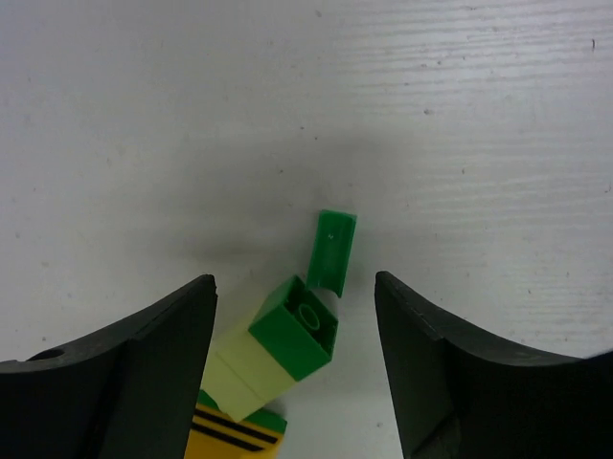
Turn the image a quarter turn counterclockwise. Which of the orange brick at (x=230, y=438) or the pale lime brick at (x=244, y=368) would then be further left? The pale lime brick
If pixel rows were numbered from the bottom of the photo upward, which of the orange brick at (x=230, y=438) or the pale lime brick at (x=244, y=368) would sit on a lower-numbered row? The orange brick
